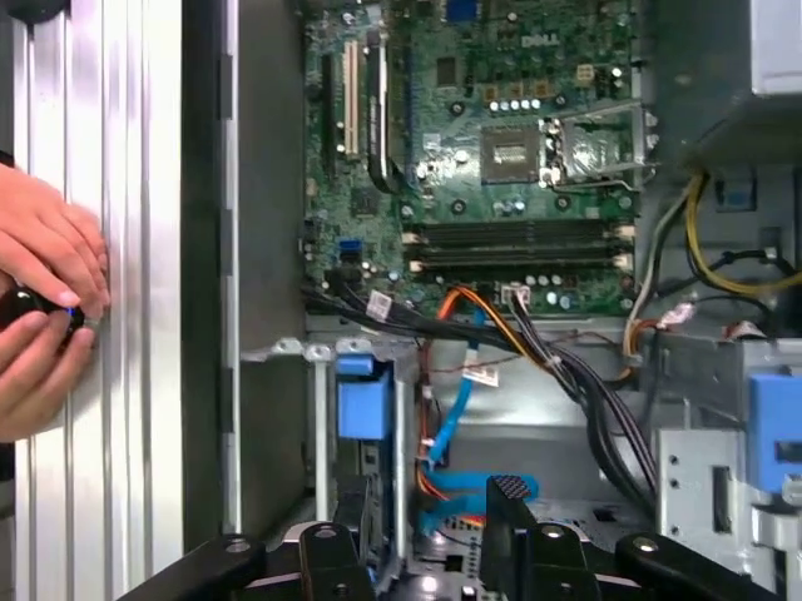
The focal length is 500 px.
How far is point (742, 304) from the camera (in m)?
0.34
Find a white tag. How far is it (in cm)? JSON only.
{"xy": [485, 374], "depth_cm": 32.6}
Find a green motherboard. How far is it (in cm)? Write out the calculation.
Pixel: (474, 125)
Edges: (307, 154), (641, 159)
Span in the image = √((641 - 307)² + (159 - 154)²) = 334 px
Actual span ≈ 24.5 cm
Distance from the camera = focal length · actual span / span in the image = 500 · 24.5 / 334 = 36.7 cm
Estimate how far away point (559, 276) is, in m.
0.35
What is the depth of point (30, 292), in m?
0.40
